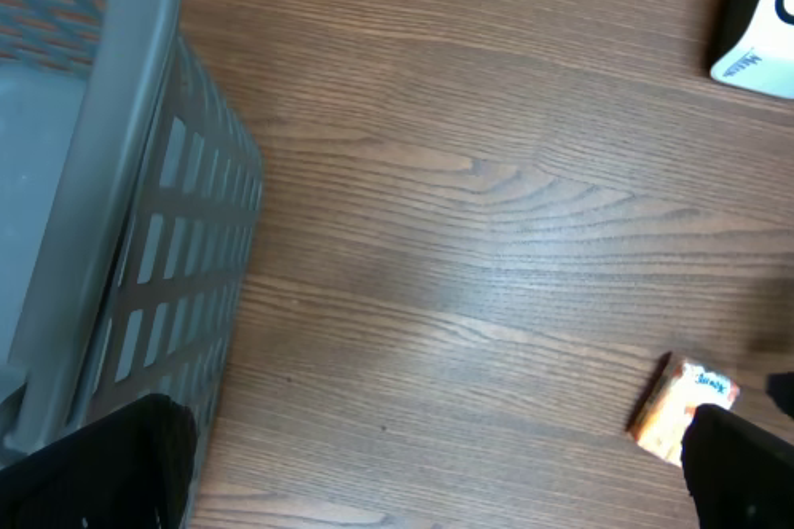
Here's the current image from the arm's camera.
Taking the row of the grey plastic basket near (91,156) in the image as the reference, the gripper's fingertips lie below it.
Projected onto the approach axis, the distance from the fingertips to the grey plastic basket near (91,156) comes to 1.6 inches.
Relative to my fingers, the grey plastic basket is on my left.
